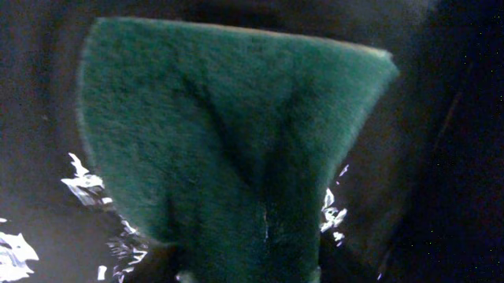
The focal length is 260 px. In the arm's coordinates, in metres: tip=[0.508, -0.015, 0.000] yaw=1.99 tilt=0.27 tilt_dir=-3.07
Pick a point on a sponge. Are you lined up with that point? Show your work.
Sponge: pixel (224, 108)
Spot straight below the gripper: (250, 232)
Offset right in the picture: about -0.009 m
Offset up in the picture: about 0.046 m
Picture right, in the arm's axes = (cos(yaw), sin(yaw)) = (cos(1.99), sin(1.99)) = (-0.407, 0.913)
Picture up, in the arm's axes = (-sin(yaw), cos(yaw)) = (-0.913, -0.407)
Move = offset right * picture right + offset up * picture up = -0.009 * (-0.407, 0.913) + 0.046 * (-0.913, -0.407) = (-0.038, -0.027) m
New position = tip + move = (0.508, -0.015) + (-0.038, -0.027) = (0.470, -0.042) m
Length of the move = sqrt((-0.038)^2 + (-0.027)^2) = 0.047 m
Lined up (within 0.02 m)? 0.047 >= 0.02, so no
